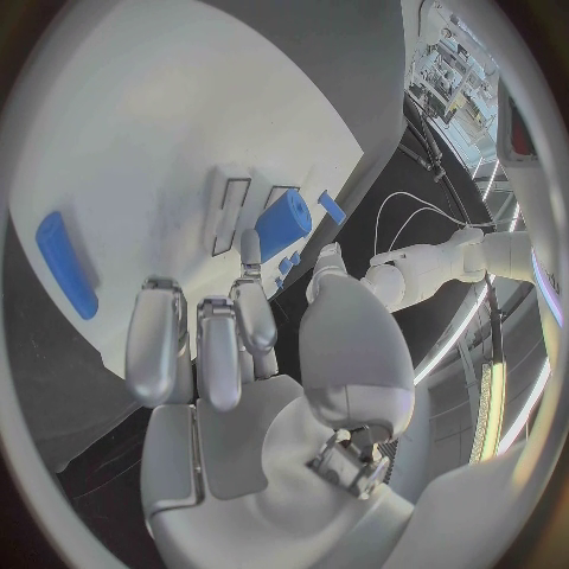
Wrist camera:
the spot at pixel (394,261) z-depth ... 32.2 cm
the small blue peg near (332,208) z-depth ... 20.9 cm
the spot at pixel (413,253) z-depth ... 29.8 cm
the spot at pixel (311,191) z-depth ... 19.4 cm
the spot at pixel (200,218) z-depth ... 10.0 cm
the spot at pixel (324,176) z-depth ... 19.2 cm
